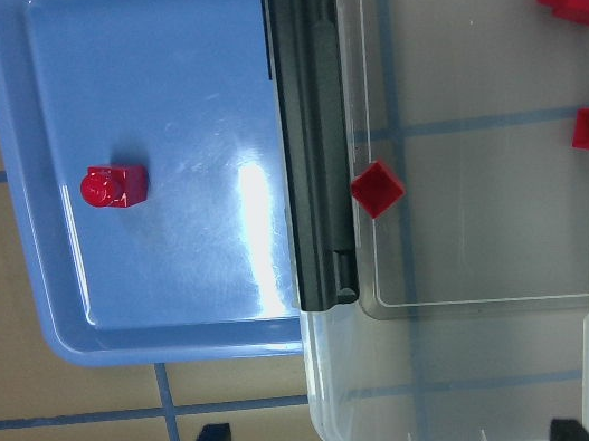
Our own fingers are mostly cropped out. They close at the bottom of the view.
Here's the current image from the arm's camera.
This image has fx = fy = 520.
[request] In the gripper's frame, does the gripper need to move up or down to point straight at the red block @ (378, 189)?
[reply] up
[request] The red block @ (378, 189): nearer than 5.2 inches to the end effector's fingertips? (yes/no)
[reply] no
